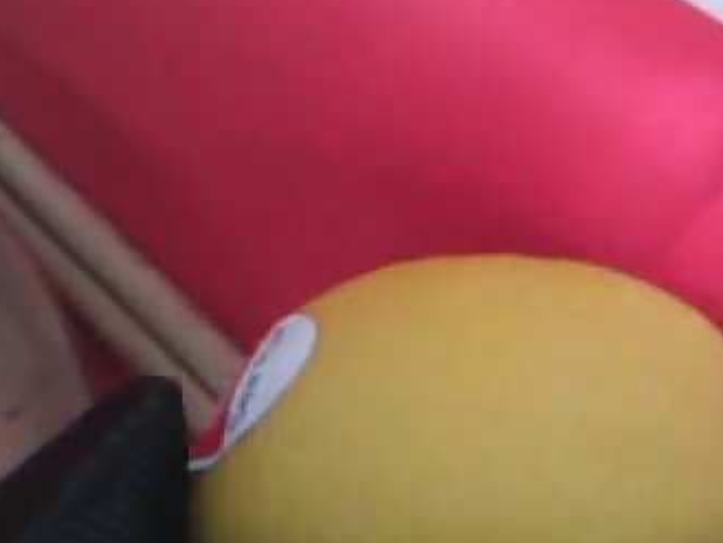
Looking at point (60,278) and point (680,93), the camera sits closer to point (680,93).
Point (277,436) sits 4 inches from the camera.
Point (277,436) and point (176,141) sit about 3 inches from each other.
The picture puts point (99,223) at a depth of 6 inches.
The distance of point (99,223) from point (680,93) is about 3 inches.
